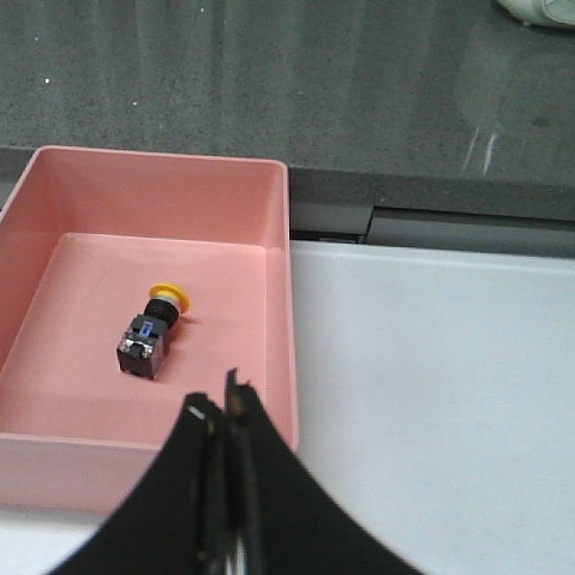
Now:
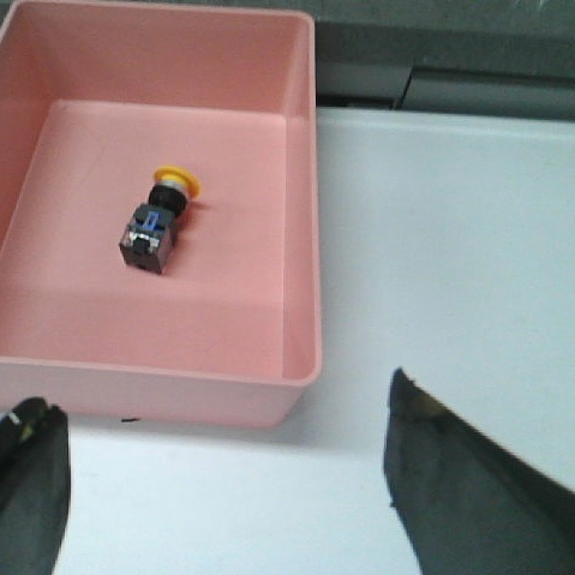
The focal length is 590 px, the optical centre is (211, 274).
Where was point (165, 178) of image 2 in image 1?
[159, 293]
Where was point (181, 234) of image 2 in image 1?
[173, 344]
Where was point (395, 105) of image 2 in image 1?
[360, 239]
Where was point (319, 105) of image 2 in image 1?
[294, 238]
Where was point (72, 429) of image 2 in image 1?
[63, 526]
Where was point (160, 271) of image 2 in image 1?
[152, 377]
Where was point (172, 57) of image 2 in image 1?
[167, 196]
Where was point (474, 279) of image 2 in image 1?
[440, 386]
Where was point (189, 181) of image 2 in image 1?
[180, 296]
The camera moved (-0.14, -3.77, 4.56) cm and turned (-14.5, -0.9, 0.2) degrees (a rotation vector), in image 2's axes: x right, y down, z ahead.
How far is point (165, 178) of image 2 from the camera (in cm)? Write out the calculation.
Match in image 1: (159, 293)
Lens distortion: small
Without the rotation = (159, 293) rotated by (14.5, 0.9, -0.2) degrees = (167, 142)
Parallax in y = 142 - 178 = -36 px
Pixels from centre = 142 - 274 = -132 px
Depth = (focal length × move down - pixels from centre × move ahead) / parallax = (590 × (-3.77) - (-132) × 4.56) / (-36) = (-2224.3 - (-601.92)) / (-36) = -1622.38 / (-36) = 45.1 cm
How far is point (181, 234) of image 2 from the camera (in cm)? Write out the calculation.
Match in image 1: (173, 344)
Lens distortion: small
Without the rotation = (173, 344) rotated by (14.5, 0.9, -0.2) degrees = (182, 194)
Parallax in y = 194 - 234 = -40 px
Pixels from centre = 194 - 274 = -80 px
Depth = (focal length × move down - pixels from centre × move ahead) / parallax = (590 × (-3.77) - (-80) × 4.56) / (-40) = (-2224.3 - (-364.8)) / (-40) = -1859.5 / (-40) = 46.5 cm
